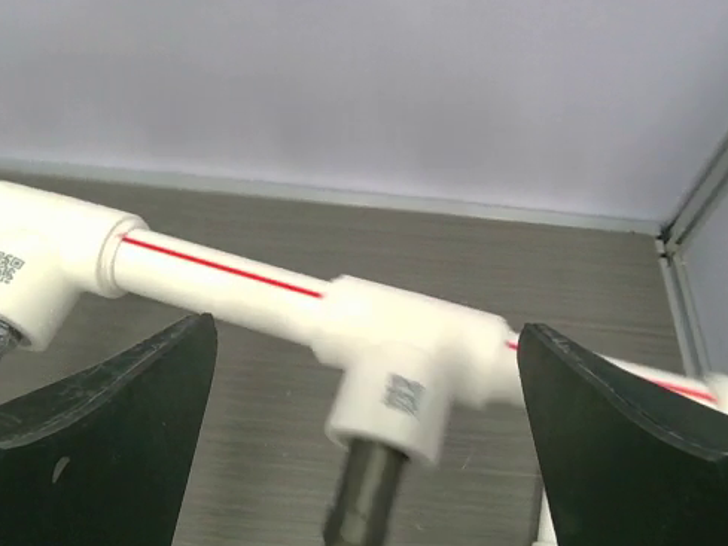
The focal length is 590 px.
### Point (49, 445) — depth?
A. 4.8 centimeters
B. 7.8 centimeters
B.

### What's the camera depth reading for point (462, 328)?
A. 11.2 centimeters
B. 20.0 centimeters
B.

### Which has the larger distance to the camera, point (371, 122) or point (90, 432)?
A. point (371, 122)
B. point (90, 432)
A.

### How much is the distance from point (562, 484) to point (49, 445)?
A. 9.2 centimeters
B. 18.4 centimeters
A.

### Is point (719, 170) at a shallower depth than point (562, 484)?
A. No
B. Yes
A.

### How much distance separates the camera from point (593, 121)?
A. 92.1 centimeters
B. 65.5 centimeters
C. 46.6 centimeters
D. 129.4 centimeters
B.

